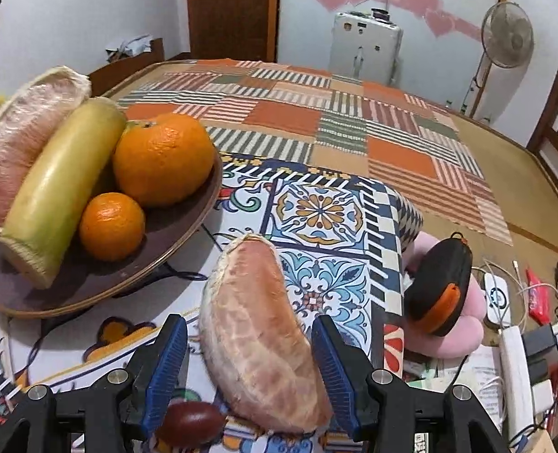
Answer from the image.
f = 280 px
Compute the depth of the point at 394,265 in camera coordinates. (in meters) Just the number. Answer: 0.16
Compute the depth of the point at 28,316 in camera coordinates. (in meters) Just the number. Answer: 0.09
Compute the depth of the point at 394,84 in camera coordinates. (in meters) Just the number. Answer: 1.70
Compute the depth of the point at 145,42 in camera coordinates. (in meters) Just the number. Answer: 1.45
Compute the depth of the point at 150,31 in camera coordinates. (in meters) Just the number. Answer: 1.76
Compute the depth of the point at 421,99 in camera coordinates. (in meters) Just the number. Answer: 1.03
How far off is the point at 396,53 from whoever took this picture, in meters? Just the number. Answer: 1.30
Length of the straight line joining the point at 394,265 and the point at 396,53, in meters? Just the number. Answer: 1.65
